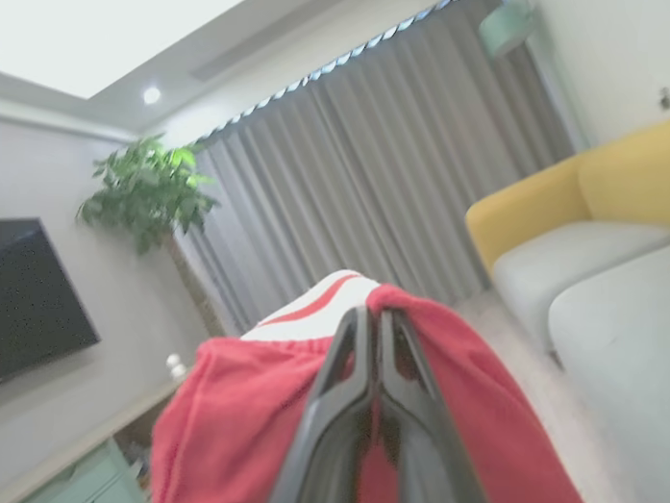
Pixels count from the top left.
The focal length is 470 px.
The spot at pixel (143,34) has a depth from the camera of 2.95 metres.
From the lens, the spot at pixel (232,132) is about 3.90 metres away.
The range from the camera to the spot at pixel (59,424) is 2.16 metres.
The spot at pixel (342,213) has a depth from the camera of 3.76 metres.
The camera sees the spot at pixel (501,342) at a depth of 2.26 metres.
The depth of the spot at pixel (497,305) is 2.96 metres.
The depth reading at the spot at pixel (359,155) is 3.70 metres.
